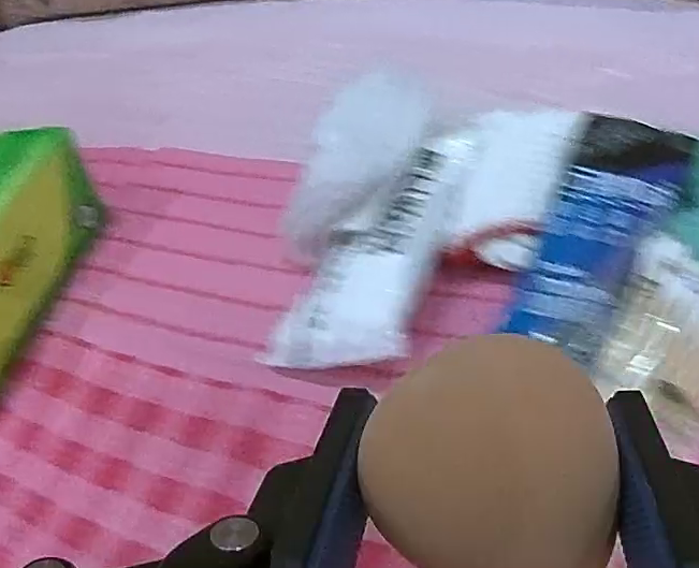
- Is the separation between the surface at [156, 423] and the camera under 19 centimetres? Reply YES or NO.
= NO
- Is the separation between the surface at [212, 107] and the camera under 70 centimetres? Reply YES or NO.
= YES
- Is the separation between the surface at [665, 533] and the camera under 10 centimetres? Reply YES or NO.
= YES
- Is the separation between the surface at [70, 499] and the camera under 50 centimetres? Reply YES or NO.
= YES
- Is the separation between the surface at [537, 565] and the camera under 6.8 centimetres? Reply YES or NO.
= NO
- Is the separation between the surface at [258, 275] and the camera under 40 centimetres? Reply YES or NO.
= YES
- Distance from the surface at [156, 423] to the surface at [70, 499], in centimeters?
= 4.6
